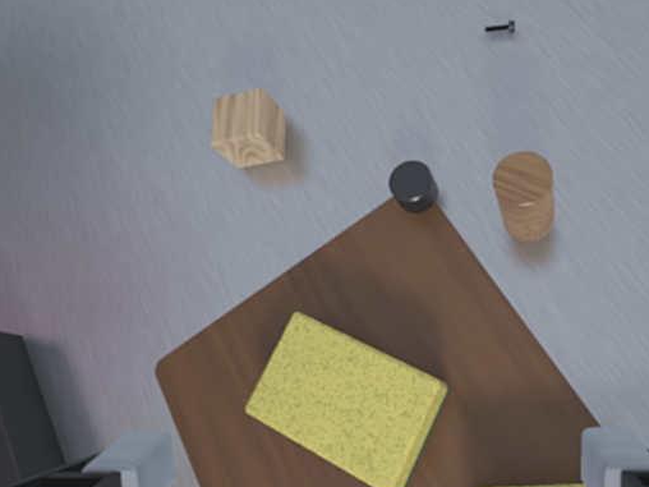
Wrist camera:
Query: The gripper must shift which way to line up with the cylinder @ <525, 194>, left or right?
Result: right
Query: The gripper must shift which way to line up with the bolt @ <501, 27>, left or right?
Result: right
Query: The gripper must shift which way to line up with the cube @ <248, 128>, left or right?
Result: left
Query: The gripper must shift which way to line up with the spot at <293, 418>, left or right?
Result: left
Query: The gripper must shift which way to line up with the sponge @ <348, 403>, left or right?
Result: left
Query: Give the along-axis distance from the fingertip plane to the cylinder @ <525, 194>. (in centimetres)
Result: 17.9
